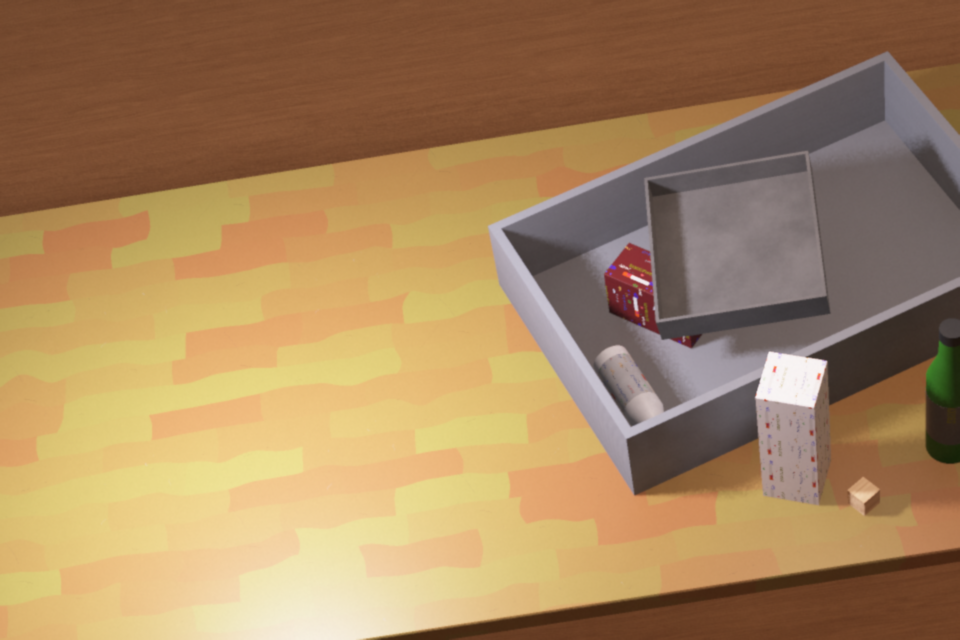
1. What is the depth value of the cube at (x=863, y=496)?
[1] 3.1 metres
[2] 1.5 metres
1
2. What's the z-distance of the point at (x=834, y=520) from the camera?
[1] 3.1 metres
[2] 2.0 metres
1
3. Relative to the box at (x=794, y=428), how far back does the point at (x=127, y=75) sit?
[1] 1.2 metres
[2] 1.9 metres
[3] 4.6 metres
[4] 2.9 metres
2
